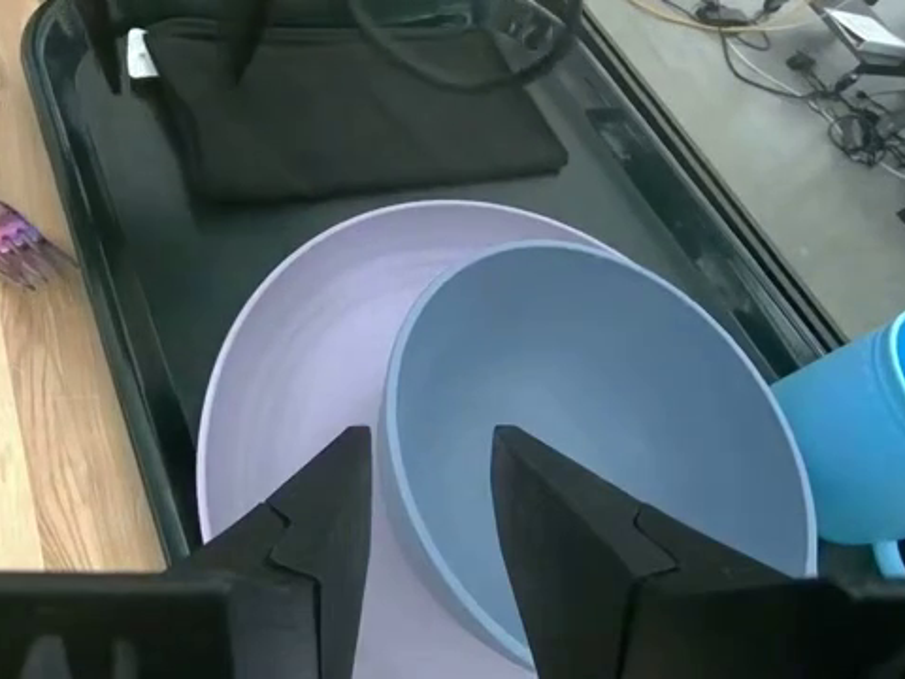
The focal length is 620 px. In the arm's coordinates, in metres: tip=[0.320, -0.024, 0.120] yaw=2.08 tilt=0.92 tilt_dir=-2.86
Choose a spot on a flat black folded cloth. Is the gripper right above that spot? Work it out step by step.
Flat black folded cloth: at (353, 104)
Spot straight below the gripper: (296, 575)
Gap right in the picture ≈ 0.016 m
Gap up in the picture ≈ 0.263 m
Picture right, in the arm's axes = (cos(yaw), sin(yaw)) = (cos(2.08), sin(2.08)) = (-0.487, 0.873)
Picture up, in the arm's axes = (-sin(yaw), cos(yaw)) = (-0.873, -0.487)
Move = gap right · picture right + gap up · picture up = 0.016 · (-0.487, 0.873) + 0.263 · (-0.873, -0.487) = (-0.237, -0.114) m
New position = tip + move = (0.320, -0.024) + (-0.237, -0.114) = (0.083, -0.138) m
Distance to move = √((-0.237)² + (-0.114)²) = 0.263 m
Lined up (within 0.02 m)? 0.263 ≥ 0.02, so no
